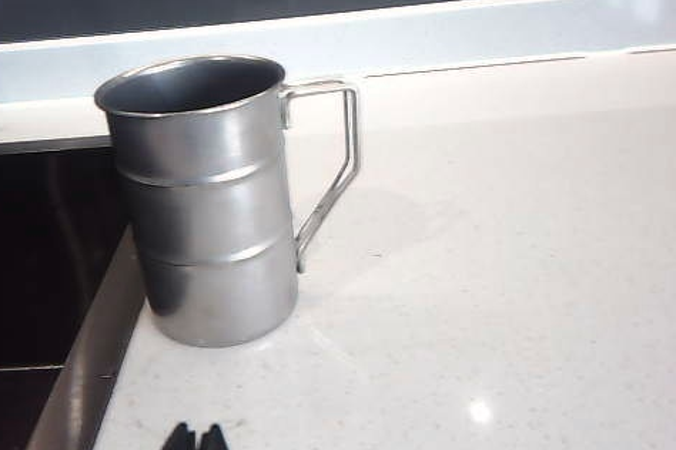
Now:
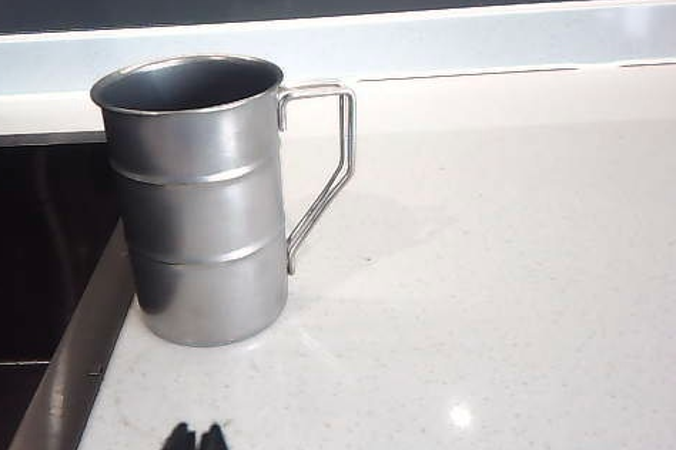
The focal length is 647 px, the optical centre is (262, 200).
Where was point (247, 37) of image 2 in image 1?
[250, 37]
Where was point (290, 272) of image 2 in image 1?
[299, 271]
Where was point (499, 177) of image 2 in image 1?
[509, 169]
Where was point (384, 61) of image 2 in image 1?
[390, 57]
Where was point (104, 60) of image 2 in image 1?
[109, 65]
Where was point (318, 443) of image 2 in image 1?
[332, 441]
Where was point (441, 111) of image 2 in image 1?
[449, 105]
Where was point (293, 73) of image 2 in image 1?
[296, 71]
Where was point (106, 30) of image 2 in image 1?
[111, 35]
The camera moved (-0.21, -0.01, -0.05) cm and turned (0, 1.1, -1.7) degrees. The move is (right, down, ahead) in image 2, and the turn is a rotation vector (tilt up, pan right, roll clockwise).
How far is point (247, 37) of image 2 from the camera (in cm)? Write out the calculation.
Match in image 1: (250, 37)
Lens distortion: small
Corrected for the turn = (250, 37) rotated by (0, -1.1, 1.7) degrees = (242, 36)
Disparity in x = 242 - 247 = -5 px, too small to triangulate
Estimated depth ≈ 56.8 cm
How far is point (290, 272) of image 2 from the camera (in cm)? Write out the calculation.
Match in image 1: (299, 271)
Lens distortion: small
Corrected for the turn = (299, 271) rotated by (0, -1.1, 1.7) degrees = (284, 272)
Disparity in x = 284 - 290 = -6 px, too small to triangulate
Estimated depth ≈ 31.6 cm
